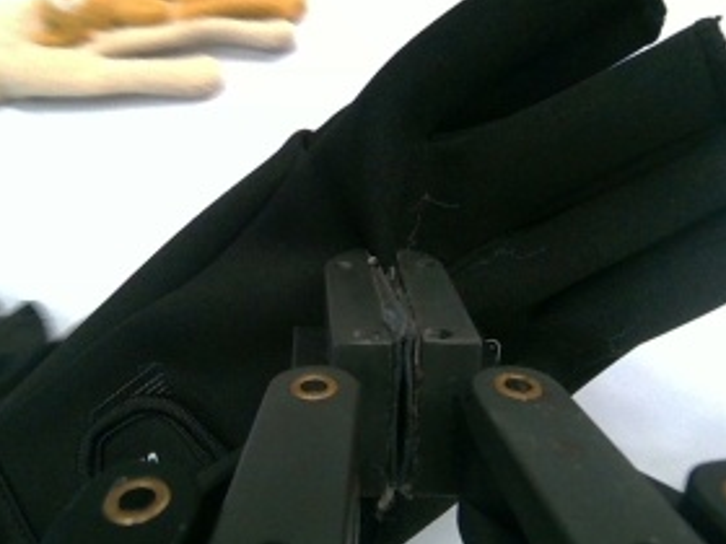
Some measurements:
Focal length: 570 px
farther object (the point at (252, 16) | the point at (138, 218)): the point at (252, 16)
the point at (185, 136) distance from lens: 255 mm
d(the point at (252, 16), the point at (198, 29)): 29 mm
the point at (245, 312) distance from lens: 139 mm
